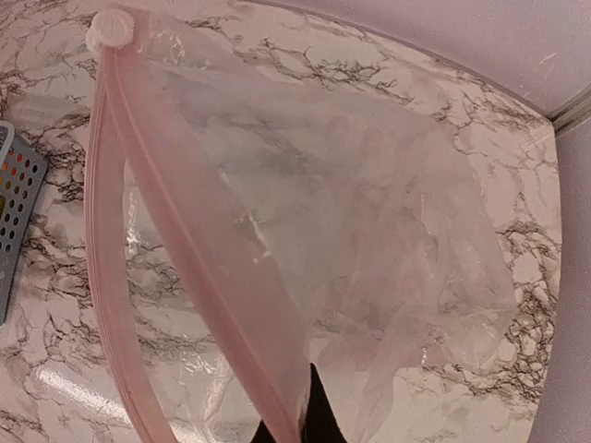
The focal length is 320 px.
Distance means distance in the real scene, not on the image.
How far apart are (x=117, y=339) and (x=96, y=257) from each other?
81 millimetres

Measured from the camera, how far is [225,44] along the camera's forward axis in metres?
0.345

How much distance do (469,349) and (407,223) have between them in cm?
15.5

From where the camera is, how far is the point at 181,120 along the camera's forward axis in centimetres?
31.4

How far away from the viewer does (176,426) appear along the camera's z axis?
0.785ft

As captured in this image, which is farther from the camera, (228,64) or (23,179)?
(228,64)

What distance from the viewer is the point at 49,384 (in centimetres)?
23.1

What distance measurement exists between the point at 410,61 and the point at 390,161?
0.165 metres

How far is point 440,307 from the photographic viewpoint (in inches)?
11.46

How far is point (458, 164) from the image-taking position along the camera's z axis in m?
0.334

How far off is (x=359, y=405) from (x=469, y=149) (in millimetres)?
316

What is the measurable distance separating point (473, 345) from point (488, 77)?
38.2cm

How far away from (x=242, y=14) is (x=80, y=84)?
0.751ft

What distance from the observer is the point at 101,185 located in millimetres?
288

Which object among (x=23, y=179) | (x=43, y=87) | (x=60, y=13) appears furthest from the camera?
(x=60, y=13)

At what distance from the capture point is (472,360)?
28.0cm

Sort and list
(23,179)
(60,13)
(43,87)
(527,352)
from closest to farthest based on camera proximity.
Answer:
(23,179), (527,352), (43,87), (60,13)

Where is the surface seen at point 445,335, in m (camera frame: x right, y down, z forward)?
(0.161, 0.119, 0.284)

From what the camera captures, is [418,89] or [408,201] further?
[418,89]

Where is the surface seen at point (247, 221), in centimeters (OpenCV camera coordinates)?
(-3.8, 0.3, 29.4)

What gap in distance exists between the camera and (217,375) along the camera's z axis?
256 mm

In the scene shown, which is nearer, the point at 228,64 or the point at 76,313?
the point at 76,313

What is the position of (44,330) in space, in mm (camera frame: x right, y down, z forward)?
(-247, 114, 244)
